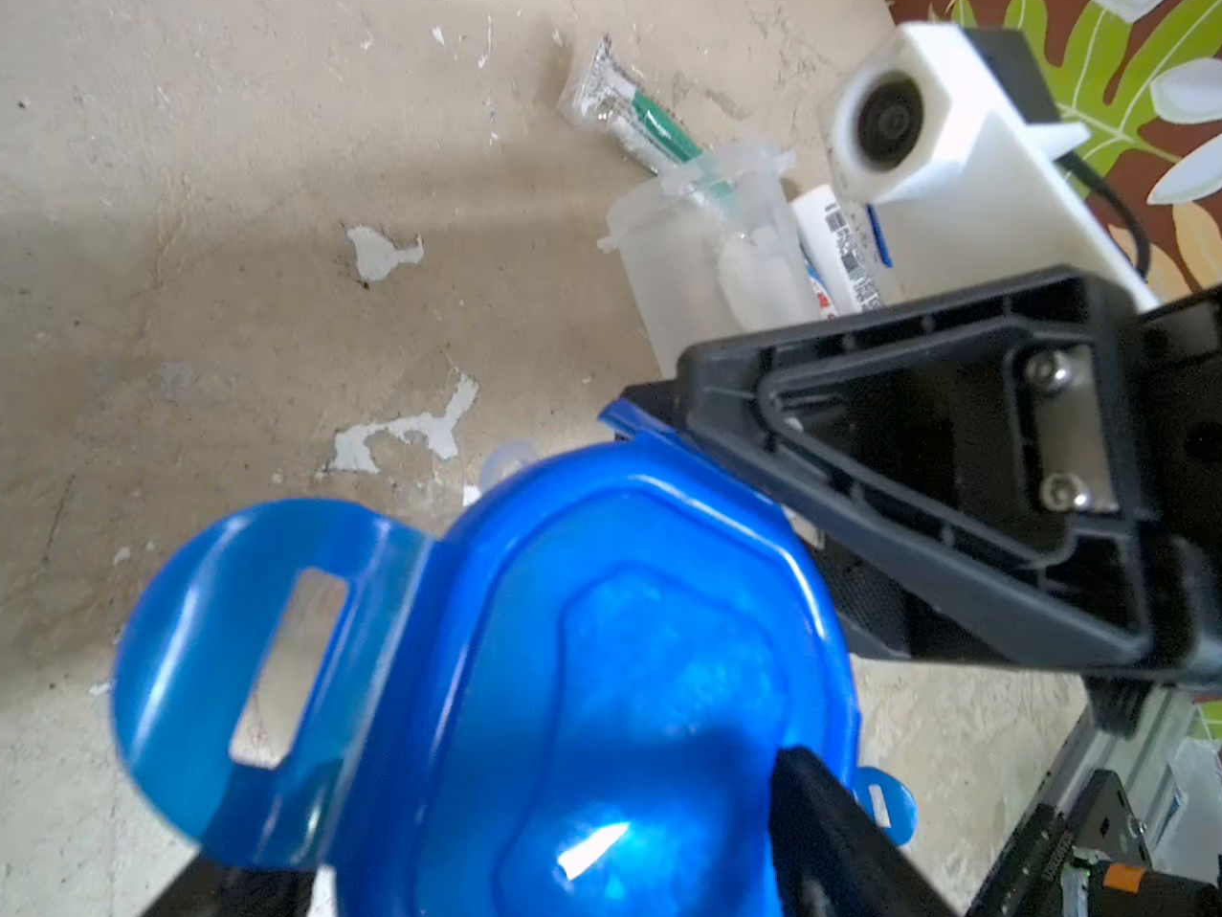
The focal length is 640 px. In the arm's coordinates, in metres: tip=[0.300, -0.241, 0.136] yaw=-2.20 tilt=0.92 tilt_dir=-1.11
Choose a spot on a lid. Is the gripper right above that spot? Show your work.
Lid: at (594, 700)
Going straight down, the gripper lands at: (554, 787)
Offset right in the image ~ -0.002 m
Offset up in the image ~ 0.012 m
Image right, in the arm's axes = (cos(yaw), sin(yaw)) = (cos(-2.20), sin(-2.20)) = (-0.589, -0.808)
Image up, in the arm's axes = (-sin(yaw), cos(yaw)) = (0.808, -0.589)
Move = offset right * image right + offset up * image up = -0.002 * (-0.589, -0.808) + 0.012 * (0.808, -0.589) = (0.011, -0.005) m
Target = tip + move = (0.300, -0.241) + (0.011, -0.005) = (0.311, -0.246) m
Distance to move = sqrt(0.011**2 + (-0.005)**2) = 0.012 m
Lined up (within 0.02 m)? 0.012 < 0.02, so yes
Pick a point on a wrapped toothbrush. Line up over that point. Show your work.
Wrapped toothbrush: at (633, 111)
Going straight down, the gripper lands at: (554, 787)
Offset right in the image ~ 0.109 m
Offset up in the image ~ 0.248 m
Image right, in the arm's axes = (cos(yaw), sin(yaw)) = (cos(-2.20), sin(-2.20)) = (-0.589, -0.808)
Image up, in the arm's axes = (-sin(yaw), cos(yaw)) = (0.808, -0.589)
Move = offset right * image right + offset up * image up = 0.109 * (-0.589, -0.808) + 0.248 * (0.808, -0.589) = (0.136, -0.234) m
Target = tip + move = (0.300, -0.241) + (0.136, -0.234) = (0.436, -0.475) m
Distance to move = sqrt(0.136**2 + (-0.234)**2) = 0.271 m
Lined up before the move (within 0.02 m)? 0.271 >= 0.02, so no
